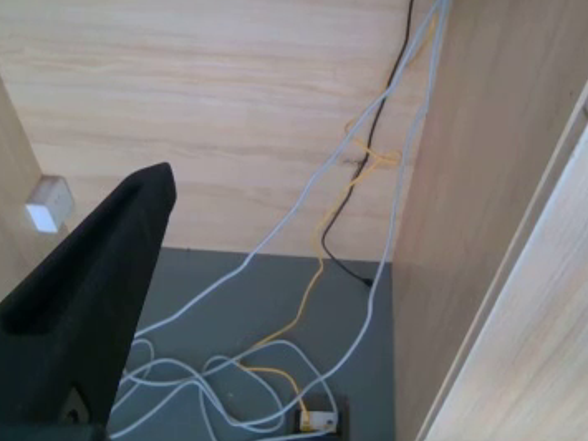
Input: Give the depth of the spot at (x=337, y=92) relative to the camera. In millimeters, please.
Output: 970 millimeters
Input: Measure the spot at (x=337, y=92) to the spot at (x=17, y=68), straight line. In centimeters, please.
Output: 56.0 centimeters
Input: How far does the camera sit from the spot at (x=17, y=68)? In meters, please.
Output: 1.020 meters
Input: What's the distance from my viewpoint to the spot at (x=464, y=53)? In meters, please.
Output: 0.728 meters
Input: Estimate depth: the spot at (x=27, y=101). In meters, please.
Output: 1.071 meters
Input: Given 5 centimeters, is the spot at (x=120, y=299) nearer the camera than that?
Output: no
